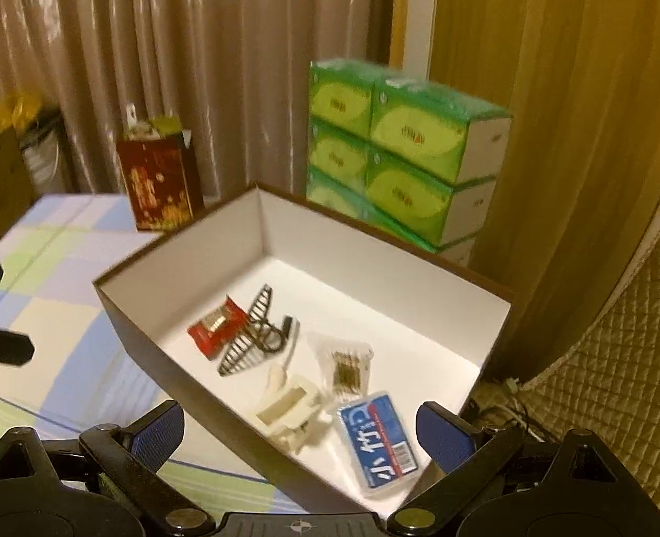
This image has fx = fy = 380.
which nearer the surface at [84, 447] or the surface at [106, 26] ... surface at [84, 447]
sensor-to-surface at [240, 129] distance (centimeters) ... 146.3
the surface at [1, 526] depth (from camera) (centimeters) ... 3.5
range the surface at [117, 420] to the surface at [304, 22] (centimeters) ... 129.0
